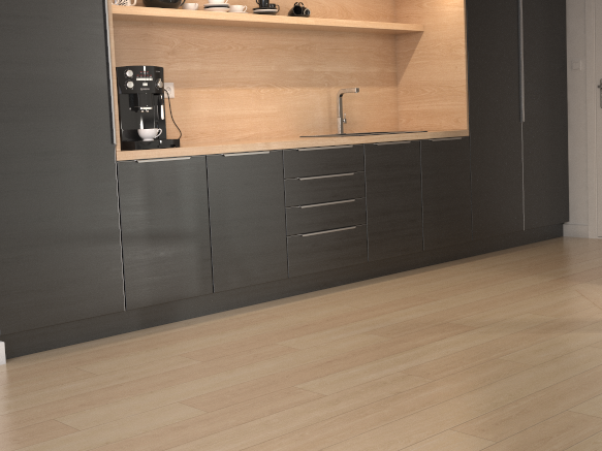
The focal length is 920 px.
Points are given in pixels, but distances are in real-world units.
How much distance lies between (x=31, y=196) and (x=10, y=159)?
18 cm

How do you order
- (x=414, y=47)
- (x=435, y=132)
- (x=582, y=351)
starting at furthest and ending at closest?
(x=414, y=47) > (x=435, y=132) > (x=582, y=351)

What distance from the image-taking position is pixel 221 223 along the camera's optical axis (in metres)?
4.60

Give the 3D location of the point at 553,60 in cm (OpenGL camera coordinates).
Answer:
(183, 120, -655)

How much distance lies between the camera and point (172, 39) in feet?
16.6

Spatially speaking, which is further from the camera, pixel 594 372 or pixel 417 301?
pixel 417 301

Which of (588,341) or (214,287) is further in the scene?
(214,287)

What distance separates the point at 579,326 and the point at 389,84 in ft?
8.92

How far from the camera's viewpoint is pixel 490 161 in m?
6.10

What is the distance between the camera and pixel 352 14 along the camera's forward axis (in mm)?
5970

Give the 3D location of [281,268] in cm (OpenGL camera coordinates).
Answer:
(-10, -23, -489)

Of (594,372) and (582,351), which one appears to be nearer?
(594,372)

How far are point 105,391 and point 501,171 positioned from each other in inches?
142

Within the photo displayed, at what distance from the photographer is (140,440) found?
285 cm

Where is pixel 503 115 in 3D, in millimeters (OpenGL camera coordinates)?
(1376, 751, -6163)

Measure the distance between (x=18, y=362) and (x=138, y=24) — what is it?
1.96 metres

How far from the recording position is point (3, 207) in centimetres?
383

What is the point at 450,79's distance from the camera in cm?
596

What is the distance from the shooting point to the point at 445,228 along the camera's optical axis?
5.81m

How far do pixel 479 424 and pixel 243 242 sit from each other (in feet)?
6.95

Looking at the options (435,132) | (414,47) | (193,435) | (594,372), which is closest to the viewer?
(193,435)

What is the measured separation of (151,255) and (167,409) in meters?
1.30

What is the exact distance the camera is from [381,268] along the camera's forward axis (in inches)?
216
